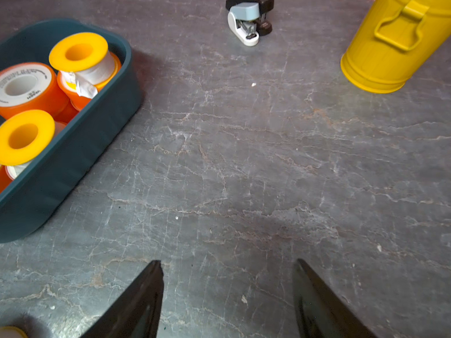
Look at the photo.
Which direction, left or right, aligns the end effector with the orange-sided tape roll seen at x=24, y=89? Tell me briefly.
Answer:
left
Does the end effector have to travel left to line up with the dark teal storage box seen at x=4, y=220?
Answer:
Yes.
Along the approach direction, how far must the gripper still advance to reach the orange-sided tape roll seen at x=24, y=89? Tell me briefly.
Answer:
Close to 6.9in.
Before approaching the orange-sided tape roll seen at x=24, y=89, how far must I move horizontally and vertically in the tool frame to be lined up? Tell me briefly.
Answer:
Move 9.4in to the left and 2.2in up.
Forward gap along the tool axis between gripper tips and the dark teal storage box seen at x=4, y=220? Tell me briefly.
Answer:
Approximately 2.3in.
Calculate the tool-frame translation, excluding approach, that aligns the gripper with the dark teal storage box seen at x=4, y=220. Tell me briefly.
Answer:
The gripper should go 7.2in to the left and 1.0in down.
